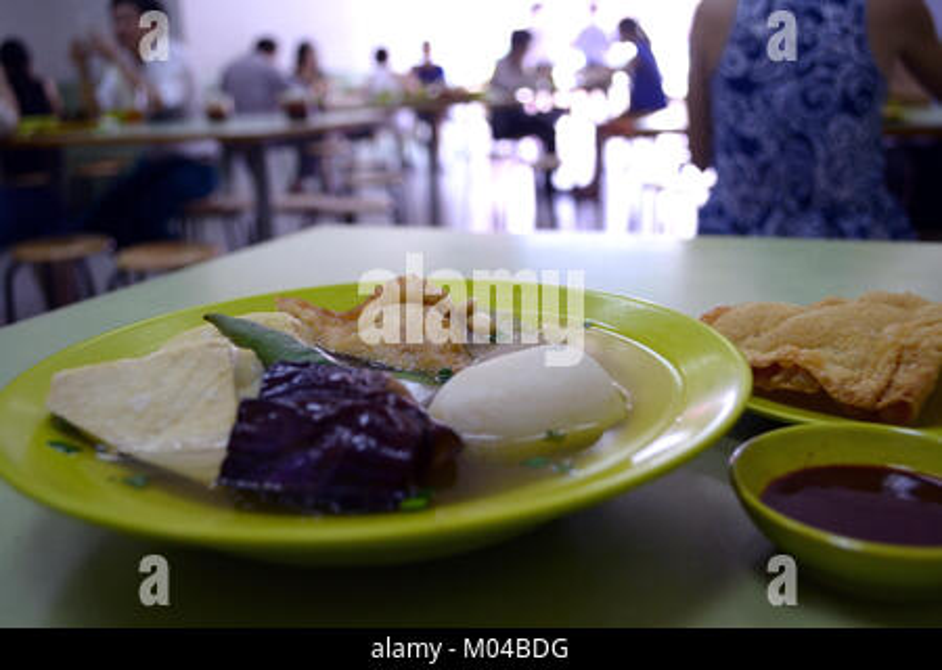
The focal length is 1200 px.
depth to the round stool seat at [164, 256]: 3.61 m
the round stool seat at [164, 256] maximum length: 0.31 m
